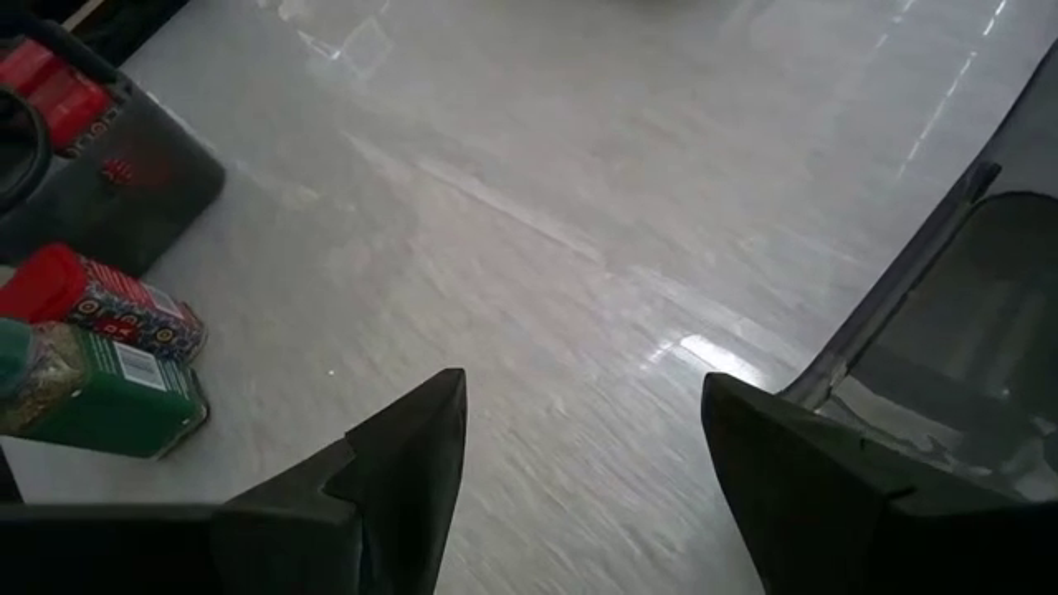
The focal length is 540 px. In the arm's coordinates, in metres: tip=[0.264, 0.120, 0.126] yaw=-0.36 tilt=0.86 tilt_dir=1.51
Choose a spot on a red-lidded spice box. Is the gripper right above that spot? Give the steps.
Red-lidded spice box: at (63, 290)
Where the gripper would land: (667, 477)
Offset right in the image ≈ -0.279 m
Offset up in the image ≈ 0.091 m
Image right, in the arm's axes = (cos(yaw), sin(yaw)) = (cos(-0.36), sin(-0.36)) = (0.936, -0.352)
Image up, in the arm's axes = (-sin(yaw), cos(yaw)) = (0.352, 0.936)
Move = offset right * image right + offset up * image up = -0.279 * (0.936, -0.352) + 0.091 * (0.352, 0.936) = (-0.229, 0.183) m
New position = tip + move = (0.264, 0.120) + (-0.229, 0.183) = (0.035, 0.303) m
Distance to move = sqrt((-0.229)^2 + 0.183^2) = 0.293 m
Lined up (within 0.02 m)? 0.293 >= 0.02, so no
